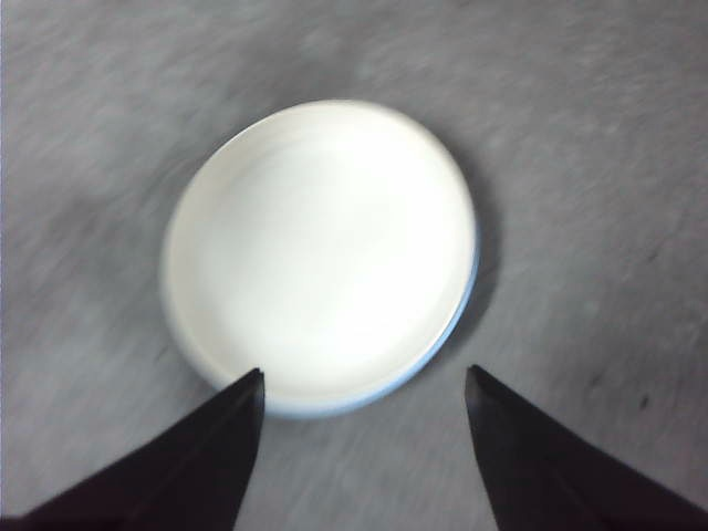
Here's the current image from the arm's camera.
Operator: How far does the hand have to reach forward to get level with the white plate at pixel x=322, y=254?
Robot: 210 mm
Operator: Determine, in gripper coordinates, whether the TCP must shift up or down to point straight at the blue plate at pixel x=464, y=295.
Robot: down
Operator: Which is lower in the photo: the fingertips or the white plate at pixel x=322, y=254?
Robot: the fingertips
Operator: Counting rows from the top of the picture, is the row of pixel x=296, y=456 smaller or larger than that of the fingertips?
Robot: larger
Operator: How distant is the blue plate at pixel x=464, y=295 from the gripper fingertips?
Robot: 162 mm
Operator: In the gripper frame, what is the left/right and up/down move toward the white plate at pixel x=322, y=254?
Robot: left: 28 mm, then down: 43 mm
